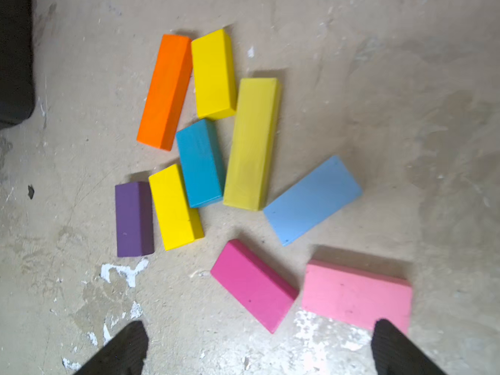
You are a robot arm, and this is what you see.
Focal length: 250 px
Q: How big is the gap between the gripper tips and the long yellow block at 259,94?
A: ~6 in
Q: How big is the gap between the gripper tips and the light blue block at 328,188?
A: ~4 in
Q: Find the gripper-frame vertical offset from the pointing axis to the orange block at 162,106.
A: up by 2 in
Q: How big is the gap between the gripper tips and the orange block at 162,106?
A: ~7 in
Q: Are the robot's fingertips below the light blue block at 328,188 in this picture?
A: yes
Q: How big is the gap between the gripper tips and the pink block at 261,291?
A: ~3 in
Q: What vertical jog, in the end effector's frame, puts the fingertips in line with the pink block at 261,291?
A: down by 2 in
